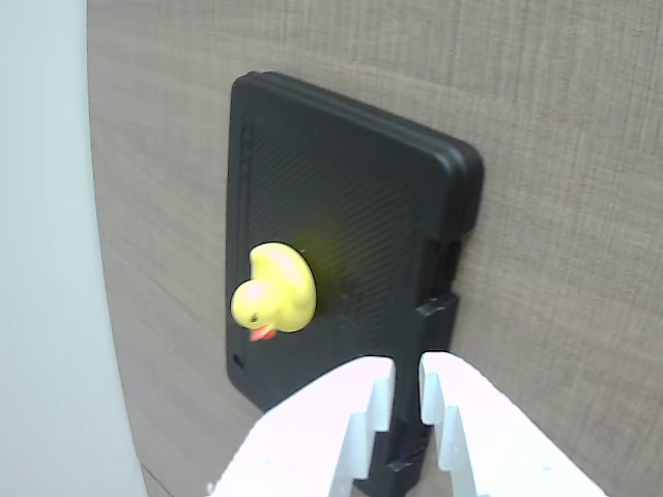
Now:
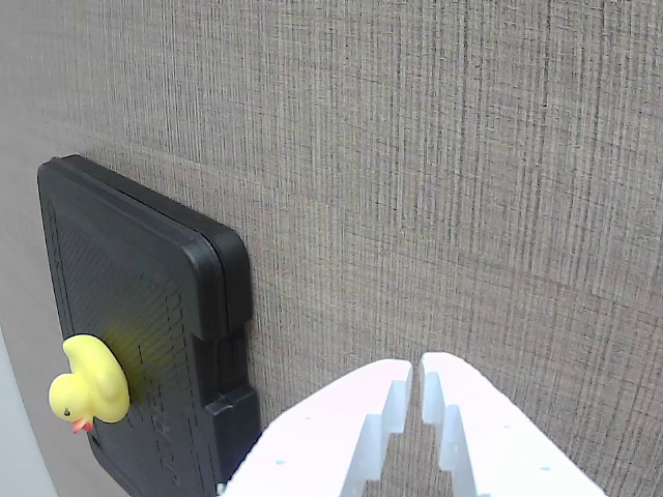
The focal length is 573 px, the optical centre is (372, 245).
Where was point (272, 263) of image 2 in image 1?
[510, 176]
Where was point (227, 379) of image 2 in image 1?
[442, 283]
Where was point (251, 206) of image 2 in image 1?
[495, 126]
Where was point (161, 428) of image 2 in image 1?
[343, 339]
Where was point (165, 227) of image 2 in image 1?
[411, 135]
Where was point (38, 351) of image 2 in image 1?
[148, 278]
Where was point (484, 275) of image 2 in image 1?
out of view
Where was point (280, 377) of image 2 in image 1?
[492, 283]
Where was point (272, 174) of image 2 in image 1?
[523, 100]
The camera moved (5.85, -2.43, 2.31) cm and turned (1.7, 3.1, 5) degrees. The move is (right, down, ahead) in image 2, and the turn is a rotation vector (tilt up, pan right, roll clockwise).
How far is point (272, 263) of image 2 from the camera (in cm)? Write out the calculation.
In image 1: (510, 176)
Lens distortion: small
Corrected for the turn = (510, 176) rotated by (-1.7, -3.1, -5) degrees = (472, 184)
Disparity in x = 472 - 272 = 200 px
Pixels from centre = 472 - 372 = 100 px
Depth = (focal length × move right - pixels from centre × move ahead) / disparity = (573 × 5.85 - 100 × 2.31) / 200 = (3352.05 - 231) / 200 = 3121.05 / 200 = 15.6 cm
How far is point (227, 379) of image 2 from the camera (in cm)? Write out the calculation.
In image 1: (442, 283)
Lens distortion: too large to triangulate
Estimated depth ≈ 16.4 cm
